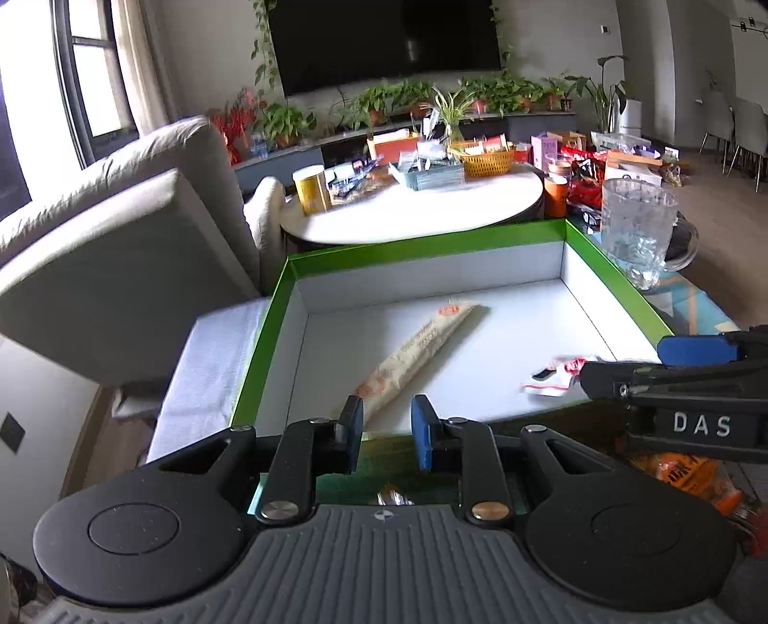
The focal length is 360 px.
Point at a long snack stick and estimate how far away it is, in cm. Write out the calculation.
Pixel: (423, 353)
Edge pixels: (402, 344), (425, 365)
Apparent size = sqrt((425 - 402)^2 + (365 - 344)^2) = 31 px
Real size: about 2.6 cm
Distance from the camera = focal length * real size / apparent size = 360 * 2.6 / 31 = 30.2 cm
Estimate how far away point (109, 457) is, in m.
0.861
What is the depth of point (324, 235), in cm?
79.2
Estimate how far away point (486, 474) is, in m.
0.073
